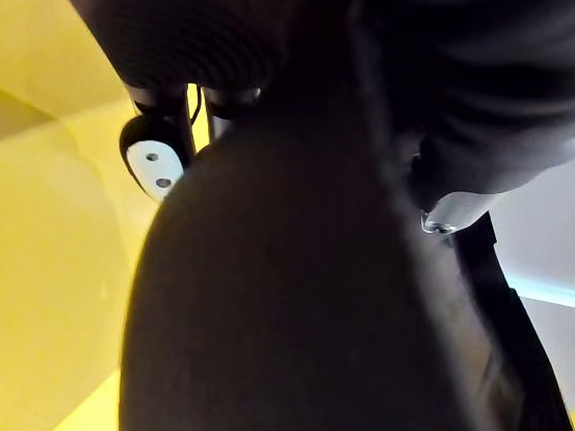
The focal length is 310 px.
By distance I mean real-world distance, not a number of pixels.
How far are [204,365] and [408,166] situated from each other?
5.8 cm

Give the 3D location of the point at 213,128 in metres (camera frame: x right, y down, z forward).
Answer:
(-0.021, -0.025, 0.095)

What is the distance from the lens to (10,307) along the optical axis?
0.483ft

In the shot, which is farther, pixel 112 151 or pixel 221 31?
pixel 112 151

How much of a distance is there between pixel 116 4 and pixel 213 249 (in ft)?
0.16

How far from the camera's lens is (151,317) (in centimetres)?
7.0

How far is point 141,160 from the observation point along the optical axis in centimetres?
10.4

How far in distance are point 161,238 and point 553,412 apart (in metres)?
0.11

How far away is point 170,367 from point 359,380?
3.7 cm

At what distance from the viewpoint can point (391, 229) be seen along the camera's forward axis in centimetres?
6.2

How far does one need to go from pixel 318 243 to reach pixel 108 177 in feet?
0.49

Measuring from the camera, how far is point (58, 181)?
0.15m

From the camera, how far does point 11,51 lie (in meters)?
0.13

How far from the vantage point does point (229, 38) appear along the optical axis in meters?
0.06

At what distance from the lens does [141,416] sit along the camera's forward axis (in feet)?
0.21

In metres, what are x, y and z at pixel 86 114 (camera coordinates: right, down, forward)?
(-0.093, -0.046, 0.154)

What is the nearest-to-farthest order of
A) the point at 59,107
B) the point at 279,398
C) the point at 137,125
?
the point at 279,398
the point at 137,125
the point at 59,107

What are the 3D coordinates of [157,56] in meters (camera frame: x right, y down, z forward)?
(-0.028, -0.034, 0.071)

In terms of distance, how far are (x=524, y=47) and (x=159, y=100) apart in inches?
3.31

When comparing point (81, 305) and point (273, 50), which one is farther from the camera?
point (81, 305)

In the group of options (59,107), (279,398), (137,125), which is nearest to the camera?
(279,398)

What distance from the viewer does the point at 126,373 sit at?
6.7cm

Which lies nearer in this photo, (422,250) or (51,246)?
(422,250)
